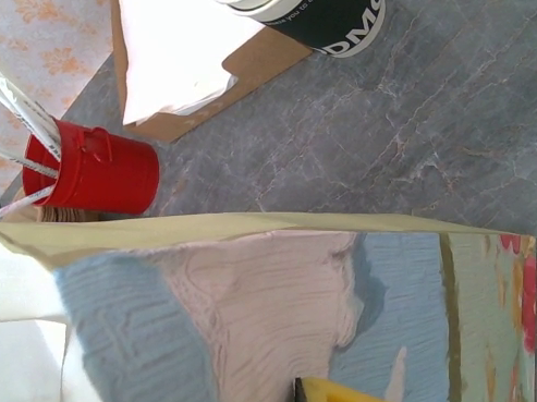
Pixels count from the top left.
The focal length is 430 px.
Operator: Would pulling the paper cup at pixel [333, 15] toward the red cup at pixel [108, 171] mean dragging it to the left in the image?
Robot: Yes
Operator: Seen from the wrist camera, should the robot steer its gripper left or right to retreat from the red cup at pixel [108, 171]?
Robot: Right
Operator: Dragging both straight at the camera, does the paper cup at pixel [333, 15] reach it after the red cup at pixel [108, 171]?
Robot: No
